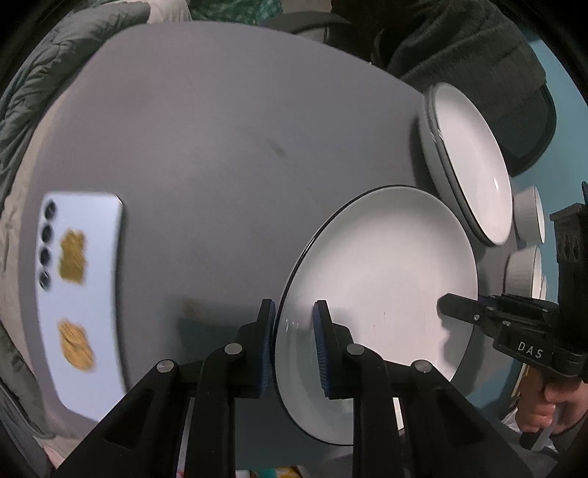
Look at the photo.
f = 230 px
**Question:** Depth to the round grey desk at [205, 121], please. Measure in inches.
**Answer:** 4.0 inches

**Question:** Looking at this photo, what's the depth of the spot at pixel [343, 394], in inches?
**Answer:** 2.5 inches

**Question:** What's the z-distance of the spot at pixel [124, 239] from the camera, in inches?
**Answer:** 3.5 inches

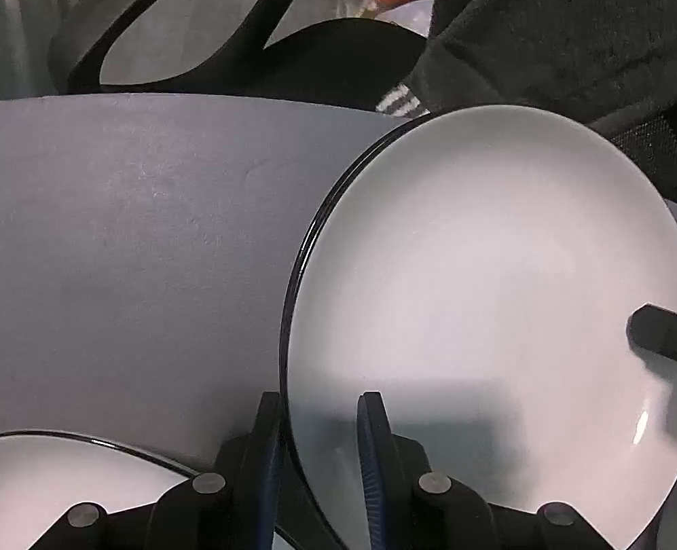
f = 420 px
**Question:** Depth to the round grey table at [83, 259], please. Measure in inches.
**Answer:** 4.9 inches

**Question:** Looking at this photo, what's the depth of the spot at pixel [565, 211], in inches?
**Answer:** 5.4 inches

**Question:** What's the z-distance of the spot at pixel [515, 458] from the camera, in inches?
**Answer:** 5.2 inches

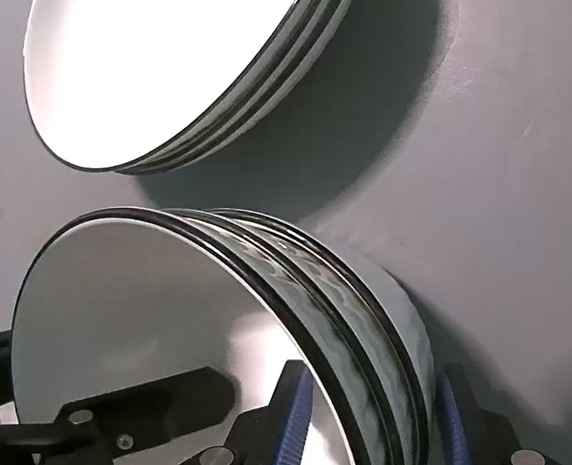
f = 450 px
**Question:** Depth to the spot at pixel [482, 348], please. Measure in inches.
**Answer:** 5.1 inches

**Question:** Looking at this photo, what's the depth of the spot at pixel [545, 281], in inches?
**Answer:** 4.6 inches

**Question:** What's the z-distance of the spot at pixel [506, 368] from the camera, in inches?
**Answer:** 4.9 inches

